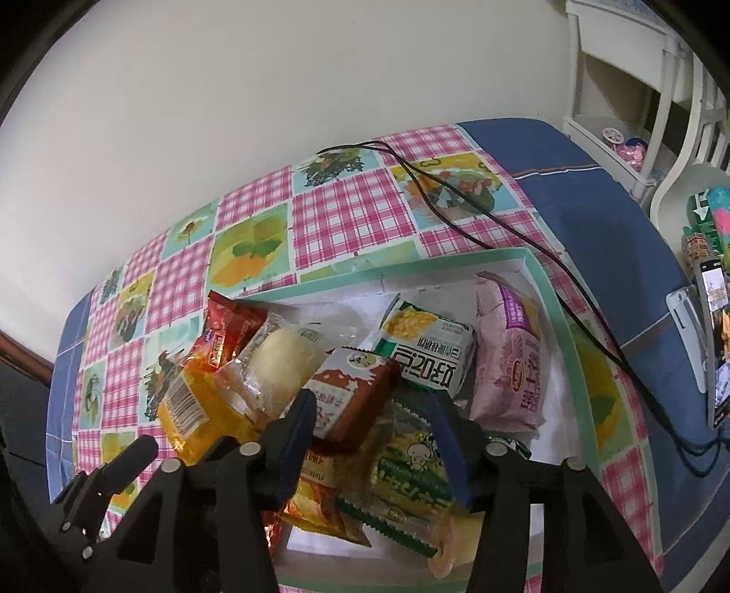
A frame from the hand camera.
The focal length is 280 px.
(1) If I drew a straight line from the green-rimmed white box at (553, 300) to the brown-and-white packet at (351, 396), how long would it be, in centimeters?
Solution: approx. 15.4 cm
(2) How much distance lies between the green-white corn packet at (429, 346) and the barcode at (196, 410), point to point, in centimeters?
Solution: approx. 15.2 cm
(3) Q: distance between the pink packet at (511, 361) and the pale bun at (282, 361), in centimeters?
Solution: approx. 14.6 cm
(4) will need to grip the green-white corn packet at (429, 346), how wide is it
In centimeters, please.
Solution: approx. 6.2 cm
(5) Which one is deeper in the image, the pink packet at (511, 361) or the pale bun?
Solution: the pale bun
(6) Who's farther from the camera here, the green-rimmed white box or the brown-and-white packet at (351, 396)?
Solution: the green-rimmed white box
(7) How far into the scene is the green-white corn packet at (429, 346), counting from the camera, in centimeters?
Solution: approx. 17.6 cm
